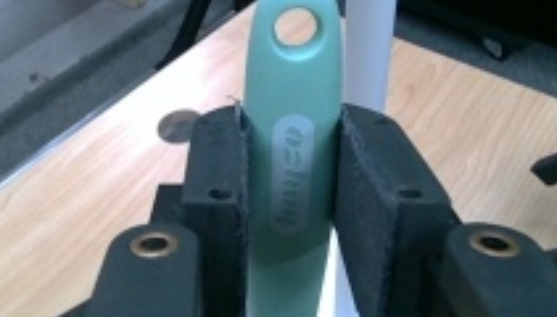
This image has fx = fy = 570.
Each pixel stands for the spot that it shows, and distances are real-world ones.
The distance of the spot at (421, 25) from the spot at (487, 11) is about 0.27 m.
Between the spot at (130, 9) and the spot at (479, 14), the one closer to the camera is the spot at (479, 14).
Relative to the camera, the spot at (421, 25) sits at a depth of 1.68 m.
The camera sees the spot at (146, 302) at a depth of 0.06 m.
